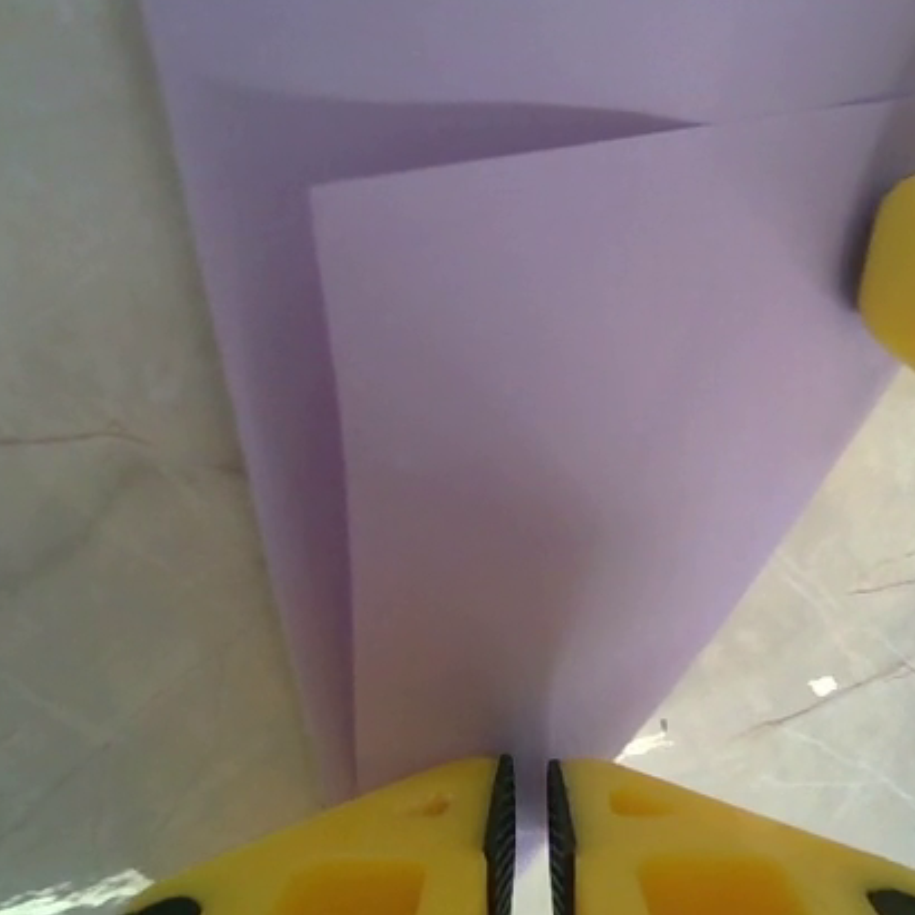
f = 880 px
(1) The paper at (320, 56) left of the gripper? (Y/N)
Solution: Y.
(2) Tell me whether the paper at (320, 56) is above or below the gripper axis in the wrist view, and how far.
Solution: Up by 7.2cm.
